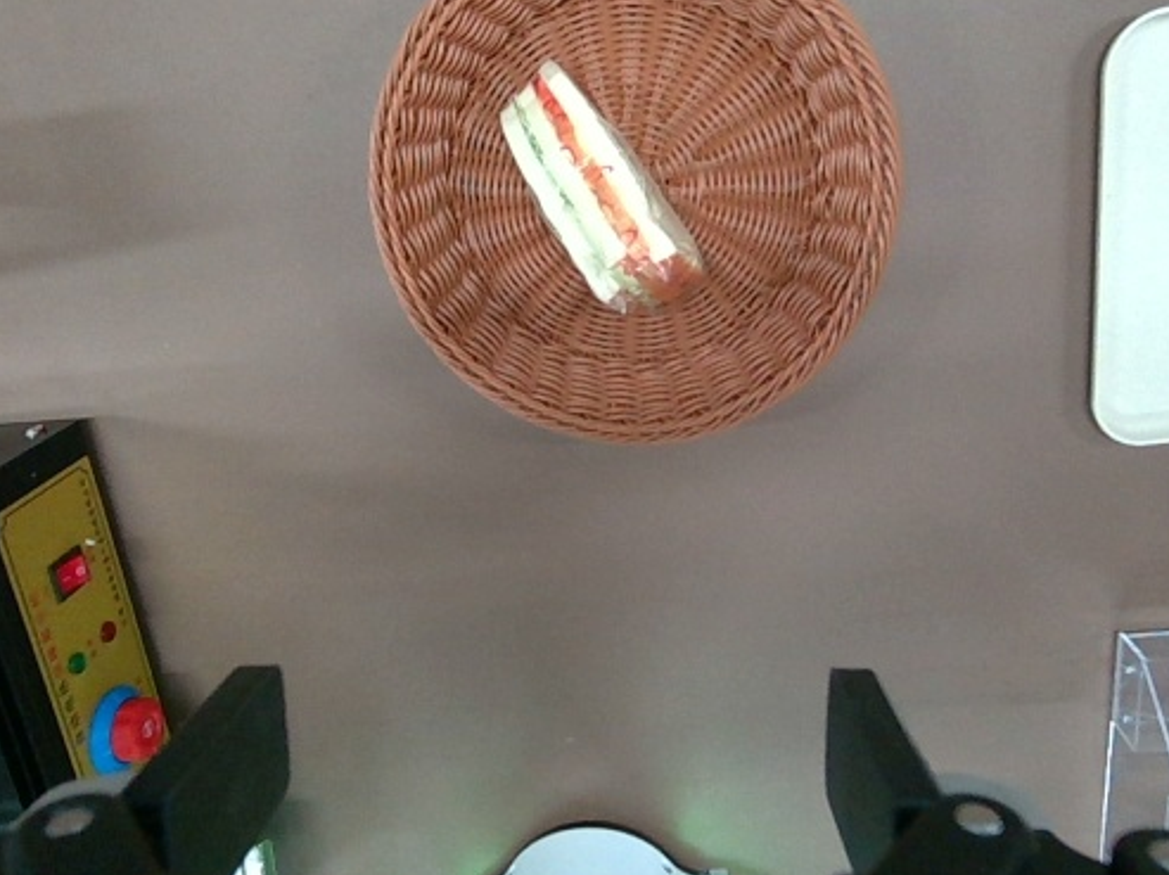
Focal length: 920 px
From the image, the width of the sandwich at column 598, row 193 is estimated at 5.6 cm.
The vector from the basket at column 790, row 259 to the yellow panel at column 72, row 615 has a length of 50.7 cm.
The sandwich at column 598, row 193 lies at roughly 46.6 cm from the camera.
